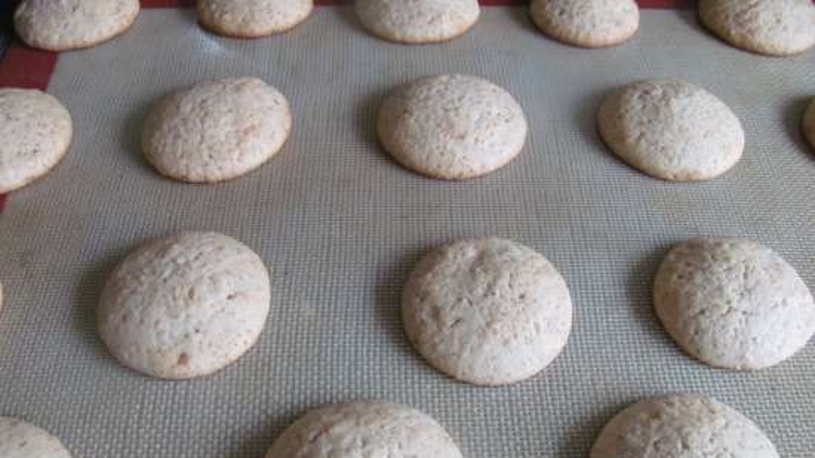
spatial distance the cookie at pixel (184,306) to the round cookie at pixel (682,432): 15.1 centimeters
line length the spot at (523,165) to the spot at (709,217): 6.7 centimeters
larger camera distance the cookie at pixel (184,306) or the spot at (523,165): the spot at (523,165)
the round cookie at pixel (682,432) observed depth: 30.4 centimeters
